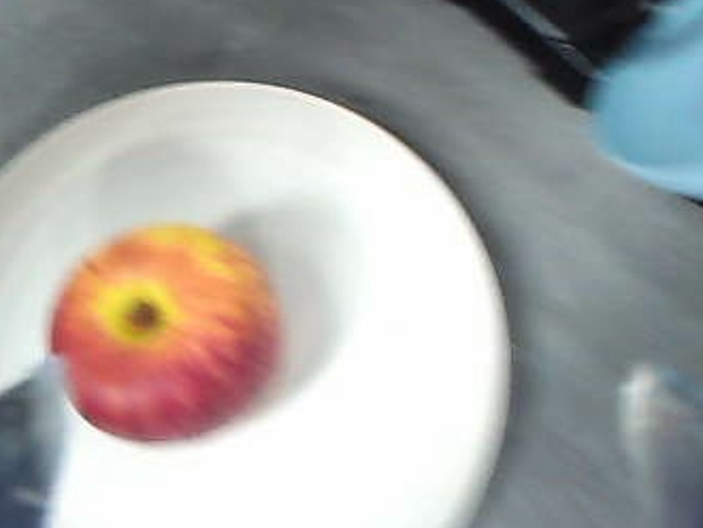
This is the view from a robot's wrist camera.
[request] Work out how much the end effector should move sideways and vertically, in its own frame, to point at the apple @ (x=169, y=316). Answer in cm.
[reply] 5.3 cm to the left / 5.8 cm down
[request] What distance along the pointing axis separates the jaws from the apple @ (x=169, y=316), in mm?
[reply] approx. 134 mm
